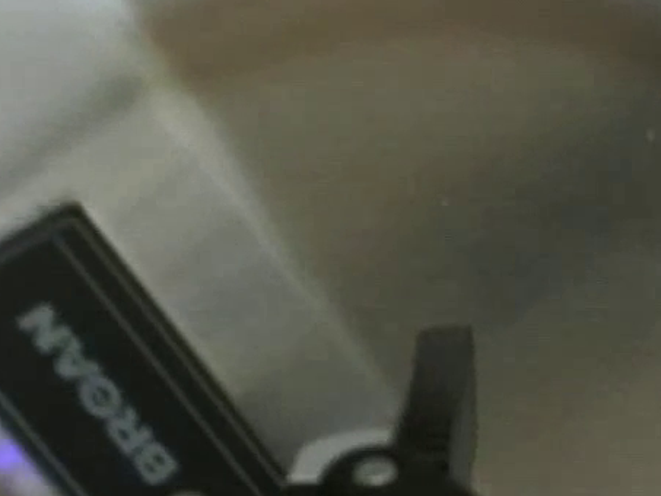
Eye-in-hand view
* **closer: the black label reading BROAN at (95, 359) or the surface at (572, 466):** black label reading BROAN at (95, 359)
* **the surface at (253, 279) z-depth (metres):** 0.18
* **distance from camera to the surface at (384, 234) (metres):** 0.18
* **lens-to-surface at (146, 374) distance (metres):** 0.16
